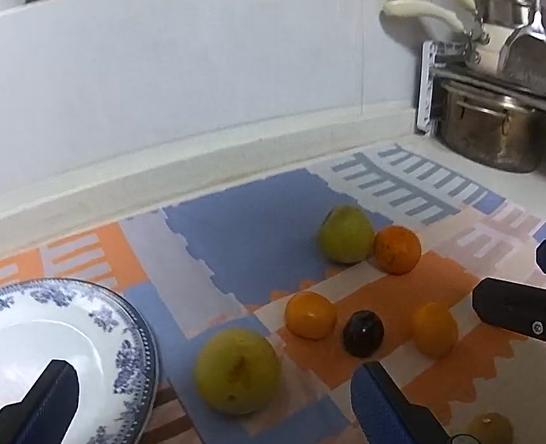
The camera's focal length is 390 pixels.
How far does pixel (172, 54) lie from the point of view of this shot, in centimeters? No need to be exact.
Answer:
38cm, roughly.
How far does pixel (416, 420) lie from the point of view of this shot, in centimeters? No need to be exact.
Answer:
8cm, roughly.
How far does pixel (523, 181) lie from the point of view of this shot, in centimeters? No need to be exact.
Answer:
50cm, roughly.
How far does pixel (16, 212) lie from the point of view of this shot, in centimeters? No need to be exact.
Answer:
33cm, roughly.
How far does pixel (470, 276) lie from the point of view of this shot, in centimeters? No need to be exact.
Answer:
31cm, roughly.
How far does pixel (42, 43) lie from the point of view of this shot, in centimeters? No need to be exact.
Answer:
30cm, roughly.
